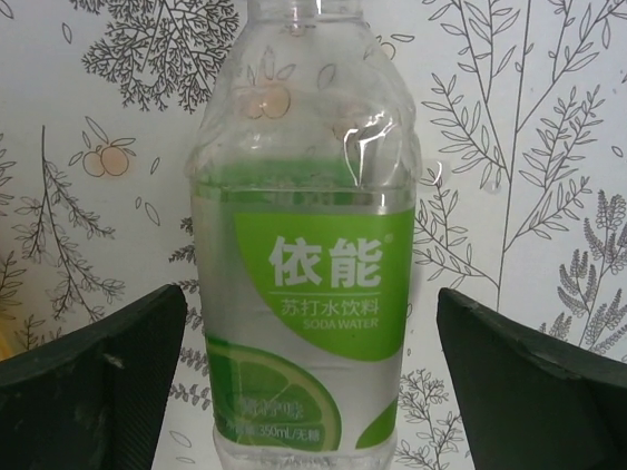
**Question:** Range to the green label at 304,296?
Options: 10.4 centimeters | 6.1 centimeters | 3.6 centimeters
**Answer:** 10.4 centimeters

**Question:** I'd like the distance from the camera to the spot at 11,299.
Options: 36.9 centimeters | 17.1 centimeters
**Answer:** 17.1 centimeters

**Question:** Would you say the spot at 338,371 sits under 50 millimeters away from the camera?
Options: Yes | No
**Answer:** No

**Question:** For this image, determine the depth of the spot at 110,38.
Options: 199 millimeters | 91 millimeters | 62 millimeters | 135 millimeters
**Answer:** 135 millimeters

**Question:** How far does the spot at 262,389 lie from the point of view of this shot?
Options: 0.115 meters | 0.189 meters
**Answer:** 0.115 meters

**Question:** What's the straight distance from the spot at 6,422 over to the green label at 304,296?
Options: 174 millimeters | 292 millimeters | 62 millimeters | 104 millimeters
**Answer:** 62 millimeters

